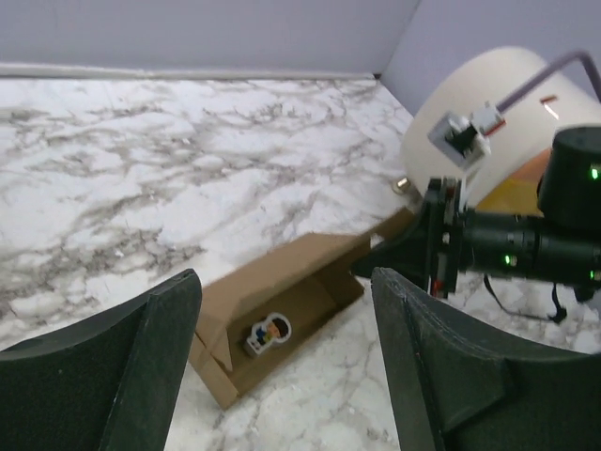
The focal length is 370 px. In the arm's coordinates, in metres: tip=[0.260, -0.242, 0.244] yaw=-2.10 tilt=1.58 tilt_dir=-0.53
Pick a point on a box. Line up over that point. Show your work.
Box: pixel (235, 303)
Spot straight below the gripper: (204, 420)
Gap right in the picture ≈ -0.001 m
Gap up in the picture ≈ 0.059 m
Picture right, in the arm's axes = (cos(yaw), sin(yaw)) = (cos(-2.10), sin(-2.10)) = (-0.505, -0.863)
Picture up, in the arm's axes = (-sin(yaw), cos(yaw)) = (0.863, -0.505)
Move = gap right × picture right + gap up × picture up = -0.001 × (-0.505, -0.863) + 0.059 × (0.863, -0.505) = (0.051, -0.029) m
Target = tip + move = (0.260, -0.242) + (0.051, -0.029) = (0.311, -0.271) m
Distance to move = √(0.051² + (-0.029)²) = 0.059 m
Already lined up (within 0.02 m)? 0.059 ≥ 0.02, so no
